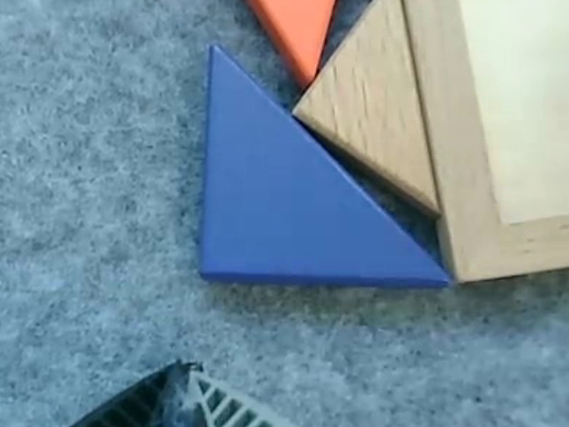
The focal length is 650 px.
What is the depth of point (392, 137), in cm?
12.0
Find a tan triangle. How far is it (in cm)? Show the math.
Pixel: (361, 104)
Edge pixels: (295, 115), (416, 93)
Apparent span = √((416 − 295)² + (115 − 93)²) = 123 px
Real span ≈ 2.2 cm
Depth = focal length × real span ÷ apparent span = 650 × 2.2 ÷ 123 = 11.6 cm
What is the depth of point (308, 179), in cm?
12.0
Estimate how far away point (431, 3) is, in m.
0.121
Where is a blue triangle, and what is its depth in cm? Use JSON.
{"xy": [288, 219], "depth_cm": 12.0}
